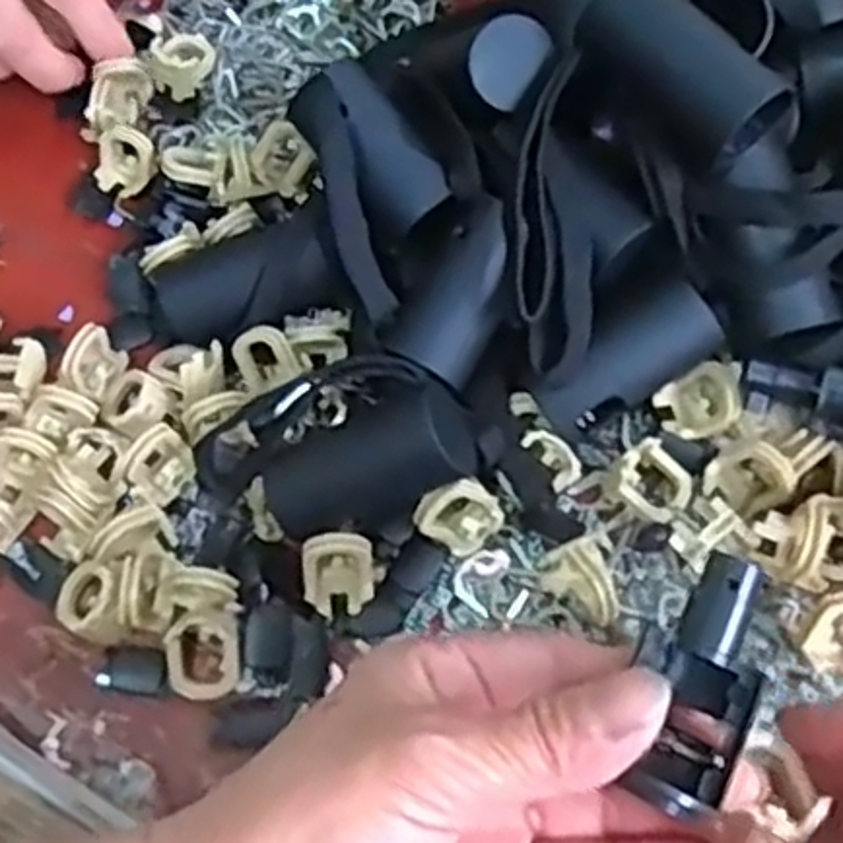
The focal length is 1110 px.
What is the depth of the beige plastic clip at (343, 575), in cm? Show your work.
Opposite edges: (331, 532), (331, 620)
True size ≈ 2.7 cm
Size in pixels = 620 − 532 = 88 px
Depth = focal length × true size / size in pixels = 1110 × 2.7 / 88 = 34.1 cm
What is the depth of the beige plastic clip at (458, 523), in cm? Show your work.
Opposite edges: (484, 487), (434, 542)
True size ≈ 2.3 cm
Size in pixels = √((484 − 434)² + (542 − 487)²) = 74 px
Depth = focal length × true size / size in pixels = 1110 × 2.3 / 74 = 34.5 cm
